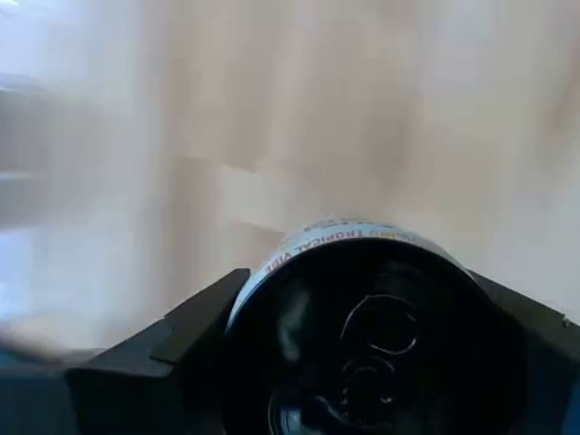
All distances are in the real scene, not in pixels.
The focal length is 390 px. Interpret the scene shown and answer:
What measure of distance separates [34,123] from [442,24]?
11.94 inches

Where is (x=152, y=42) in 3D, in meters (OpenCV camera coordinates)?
(-0.094, -0.120, 0.277)

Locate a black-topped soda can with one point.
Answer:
[373,344]

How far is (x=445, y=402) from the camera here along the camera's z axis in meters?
0.072

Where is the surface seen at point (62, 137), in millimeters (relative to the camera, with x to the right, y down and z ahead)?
(-172, -61, 311)

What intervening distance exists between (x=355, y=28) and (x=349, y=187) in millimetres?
99

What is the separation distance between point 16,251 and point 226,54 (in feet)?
0.806

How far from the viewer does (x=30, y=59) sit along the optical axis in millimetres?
305

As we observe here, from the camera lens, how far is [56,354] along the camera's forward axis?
35.7 centimetres

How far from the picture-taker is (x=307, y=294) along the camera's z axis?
7.0cm

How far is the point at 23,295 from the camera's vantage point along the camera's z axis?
1.157 ft

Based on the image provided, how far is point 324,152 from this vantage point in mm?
259

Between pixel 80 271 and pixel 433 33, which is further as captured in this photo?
pixel 80 271

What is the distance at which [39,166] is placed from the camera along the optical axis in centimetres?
32.2

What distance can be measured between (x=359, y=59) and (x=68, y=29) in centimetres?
21.1

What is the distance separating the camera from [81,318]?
0.341 meters

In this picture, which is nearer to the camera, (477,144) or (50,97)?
(477,144)

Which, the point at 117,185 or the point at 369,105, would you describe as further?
the point at 117,185
